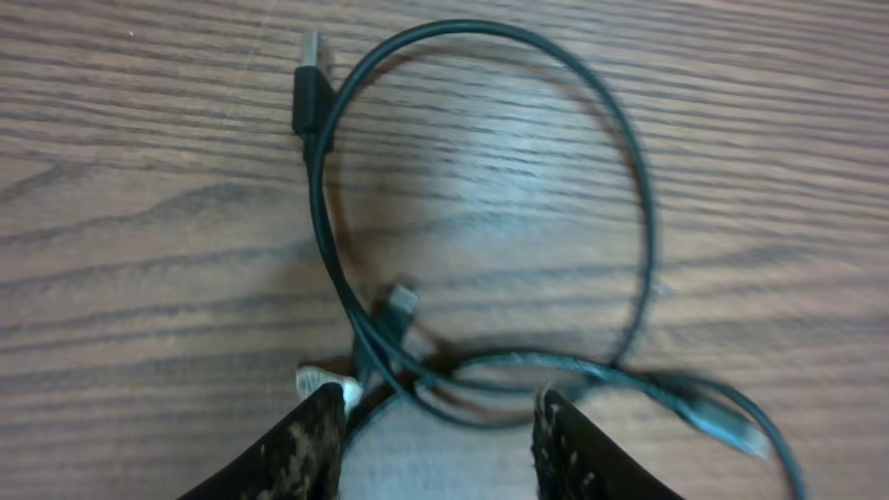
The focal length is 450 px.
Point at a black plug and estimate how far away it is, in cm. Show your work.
Pixel: (313, 90)
Edges: (310, 157), (317, 32)
Span in pixels = sqrt((317 - 310)**2 + (157 - 32)**2) = 125 px
Physical span ~ 3.8 cm
Distance = focal length * physical span / span in pixels = 450 * 3.8 / 125 = 13.7 cm
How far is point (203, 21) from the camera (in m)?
0.13
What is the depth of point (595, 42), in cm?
14.3
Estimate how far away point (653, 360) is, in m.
0.15
